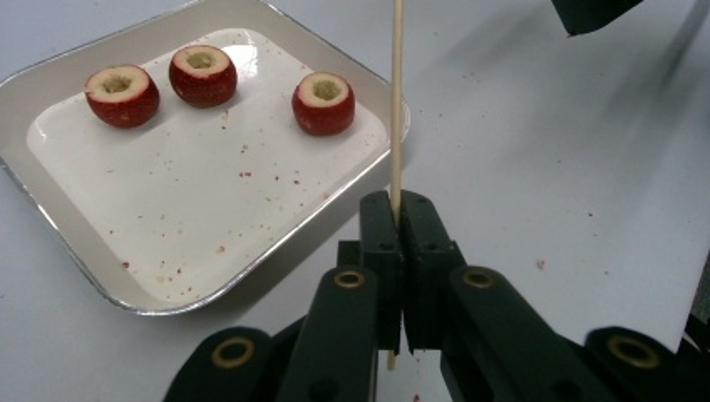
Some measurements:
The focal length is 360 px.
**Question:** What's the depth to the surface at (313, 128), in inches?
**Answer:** Approximately 6.9 in.

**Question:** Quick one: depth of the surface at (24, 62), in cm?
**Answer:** Approximately 19.6 cm.

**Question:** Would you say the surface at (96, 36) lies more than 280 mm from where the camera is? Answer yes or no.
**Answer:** No.

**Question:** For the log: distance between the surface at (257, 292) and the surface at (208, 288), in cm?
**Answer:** Approximately 1.8 cm.

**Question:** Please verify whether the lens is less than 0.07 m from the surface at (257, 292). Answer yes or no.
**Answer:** No.

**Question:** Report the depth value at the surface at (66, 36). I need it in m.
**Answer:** Approximately 0.210 m.

